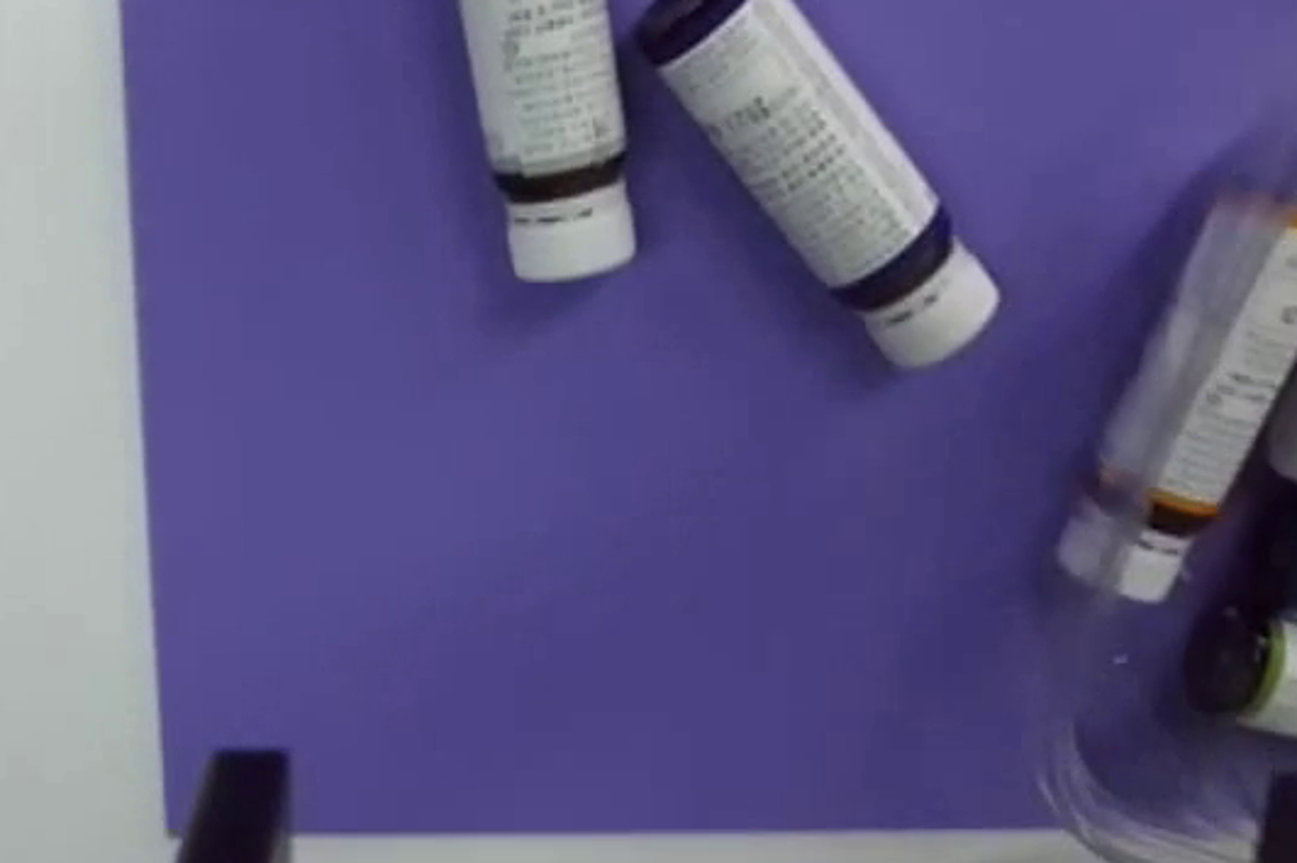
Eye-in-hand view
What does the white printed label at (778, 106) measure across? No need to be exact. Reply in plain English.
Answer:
My estimate is 24 mm.
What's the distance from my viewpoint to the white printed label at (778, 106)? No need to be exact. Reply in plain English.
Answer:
297 mm or so.
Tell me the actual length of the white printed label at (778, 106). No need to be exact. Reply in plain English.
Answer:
I'd guess 49 mm.
